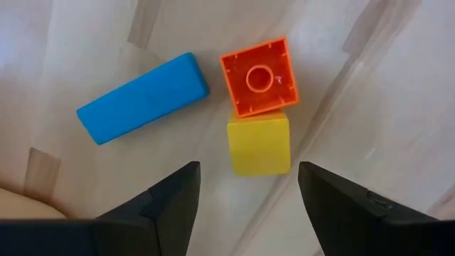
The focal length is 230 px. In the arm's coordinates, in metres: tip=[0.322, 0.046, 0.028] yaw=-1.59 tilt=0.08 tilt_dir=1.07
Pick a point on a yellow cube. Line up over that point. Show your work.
Yellow cube: at (258, 132)
Spot straight below the gripper: (250, 163)
Error right in the picture ~ 0.004 m
Error up in the picture ~ 0.016 m
Picture right, in the arm's axes = (cos(yaw), sin(yaw)) = (cos(-1.59), sin(-1.59)) = (-0.019, -1.000)
Picture up, in the arm's axes = (-sin(yaw), cos(yaw)) = (1.000, -0.019)
Move = error right * picture right + error up * picture up = 0.004 * (-0.019, -1.000) + 0.016 * (1.000, -0.019) = (0.016, -0.004) m
New position = tip + move = (0.322, 0.046) + (0.016, -0.004) = (0.338, 0.042) m
Length of the move = sqrt(0.016**2 + (-0.004)**2) = 0.016 m
Lined up before the move (within 0.02 m)? 0.016 < 0.02, so yes
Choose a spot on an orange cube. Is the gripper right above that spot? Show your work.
Orange cube: at (257, 66)
Spot straight below the gripper: (250, 163)
Error right in the picture ~ 0.002 m
Error up in the picture ~ 0.047 m
Picture right, in the arm's axes = (cos(yaw), sin(yaw)) = (cos(-1.59), sin(-1.59)) = (-0.019, -1.000)
Picture up, in the arm's axes = (-sin(yaw), cos(yaw)) = (1.000, -0.019)
Move = error right * picture right + error up * picture up = 0.002 * (-0.019, -1.000) + 0.047 * (1.000, -0.019) = (0.047, -0.003) m
New position = tip + move = (0.322, 0.046) + (0.047, -0.003) = (0.369, 0.043) m
Length of the move = sqrt(0.047**2 + (-0.003)**2) = 0.047 m
Lined up (within 0.02 m)? 0.047 >= 0.02, so no
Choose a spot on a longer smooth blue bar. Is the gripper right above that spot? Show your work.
Longer smooth blue bar: at (171, 86)
Spot straight below the gripper: (250, 163)
Error right in the picture ~ -0.043 m
Error up in the picture ~ 0.036 m
Picture right, in the arm's axes = (cos(yaw), sin(yaw)) = (cos(-1.59), sin(-1.59)) = (-0.019, -1.000)
Picture up, in the arm's axes = (-sin(yaw), cos(yaw)) = (1.000, -0.019)
Move = error right * picture right + error up * picture up = -0.043 * (-0.019, -1.000) + 0.036 * (1.000, -0.019) = (0.037, 0.042) m
New position = tip + move = (0.322, 0.046) + (0.037, 0.042) = (0.359, 0.088) m
Length of the move = sqrt(0.037**2 + 0.042**2) = 0.056 m
Lined up (within 0.02 m)? 0.056 >= 0.02, so no
